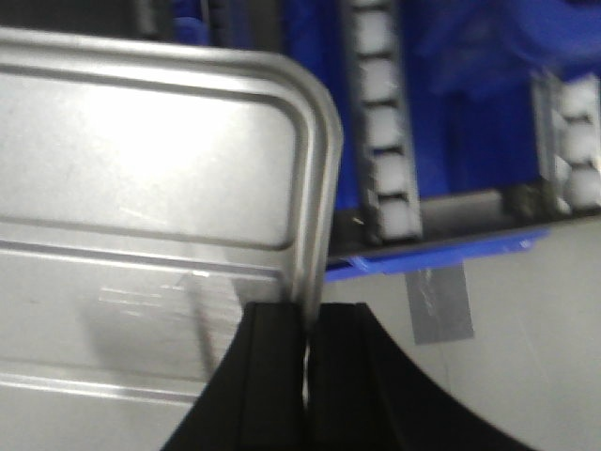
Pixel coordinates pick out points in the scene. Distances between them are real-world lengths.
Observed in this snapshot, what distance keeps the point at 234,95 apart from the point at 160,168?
0.084 ft

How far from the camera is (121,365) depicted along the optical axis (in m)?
0.14

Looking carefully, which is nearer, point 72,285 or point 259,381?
point 259,381

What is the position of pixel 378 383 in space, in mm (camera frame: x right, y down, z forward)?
(13, 29, 78)

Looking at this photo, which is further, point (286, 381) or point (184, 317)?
point (184, 317)

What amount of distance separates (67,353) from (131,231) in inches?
1.84

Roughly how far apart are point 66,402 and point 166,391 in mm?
33

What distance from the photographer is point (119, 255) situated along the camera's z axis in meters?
0.12

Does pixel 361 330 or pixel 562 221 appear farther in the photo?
pixel 562 221

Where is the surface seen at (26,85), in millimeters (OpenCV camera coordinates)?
(-69, -31, 117)

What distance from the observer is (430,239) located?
13.54 inches

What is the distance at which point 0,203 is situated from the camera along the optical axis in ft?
0.39

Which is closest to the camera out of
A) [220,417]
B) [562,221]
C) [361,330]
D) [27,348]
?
[220,417]

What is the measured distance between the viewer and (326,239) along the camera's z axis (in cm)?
12.0

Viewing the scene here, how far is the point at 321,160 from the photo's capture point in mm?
118

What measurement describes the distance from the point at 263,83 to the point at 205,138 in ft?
0.07

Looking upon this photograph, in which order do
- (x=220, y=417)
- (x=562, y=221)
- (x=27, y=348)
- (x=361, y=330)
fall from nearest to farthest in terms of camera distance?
1. (x=220, y=417)
2. (x=361, y=330)
3. (x=27, y=348)
4. (x=562, y=221)

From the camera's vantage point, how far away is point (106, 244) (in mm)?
120

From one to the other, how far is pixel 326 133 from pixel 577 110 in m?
0.30

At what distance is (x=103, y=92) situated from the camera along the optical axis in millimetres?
116

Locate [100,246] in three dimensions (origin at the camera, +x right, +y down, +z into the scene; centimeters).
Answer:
(-5.1, 0.9, 12.0)

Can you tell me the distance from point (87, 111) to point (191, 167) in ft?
0.10

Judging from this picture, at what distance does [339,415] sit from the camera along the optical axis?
7.5 cm
